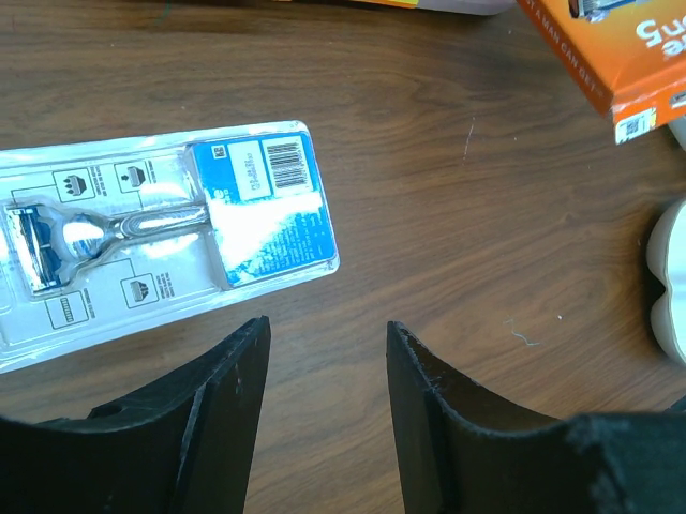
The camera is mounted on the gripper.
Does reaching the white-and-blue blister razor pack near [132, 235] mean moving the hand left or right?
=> Confirmed: left.
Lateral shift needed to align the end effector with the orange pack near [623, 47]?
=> 16.6 centimeters to the right, approximately.
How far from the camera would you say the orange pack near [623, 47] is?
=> 23.6 centimeters or so.
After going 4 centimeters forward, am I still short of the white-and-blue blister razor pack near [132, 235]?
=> yes
